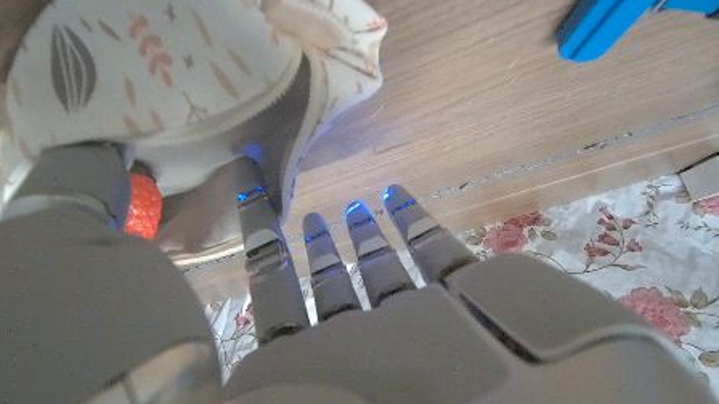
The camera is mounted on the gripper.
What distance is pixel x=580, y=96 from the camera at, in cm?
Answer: 24.3 cm
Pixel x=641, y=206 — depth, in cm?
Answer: 57.9 cm
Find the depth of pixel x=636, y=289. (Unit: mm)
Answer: 523 mm
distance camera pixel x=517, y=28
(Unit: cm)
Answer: 16.4 cm
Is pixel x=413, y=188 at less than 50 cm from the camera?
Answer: Yep
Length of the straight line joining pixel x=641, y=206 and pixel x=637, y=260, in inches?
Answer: 3.3 in
